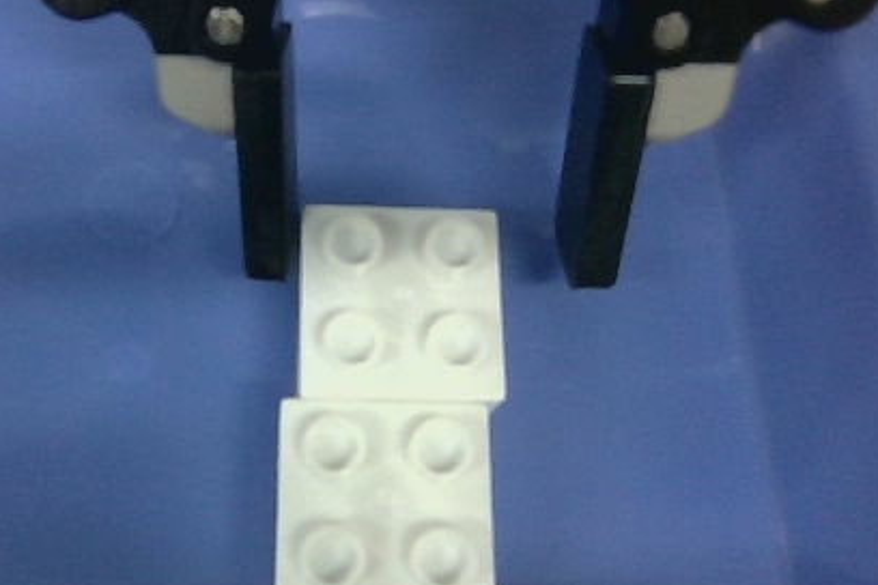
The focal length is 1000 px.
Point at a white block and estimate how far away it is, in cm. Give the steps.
Position in the image: (384, 484)
Edges: (278, 508), (488, 512)
Span in the image = sqrt((488 - 278)^2 + (512 - 508)^2) = 210 px
Actual span: about 3.1 cm
Depth = focal length * actual span / span in the image = 1000 * 3.1 / 210 = 14.8 cm
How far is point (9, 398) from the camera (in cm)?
16.6
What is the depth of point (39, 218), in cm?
17.6
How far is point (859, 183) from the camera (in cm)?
15.9
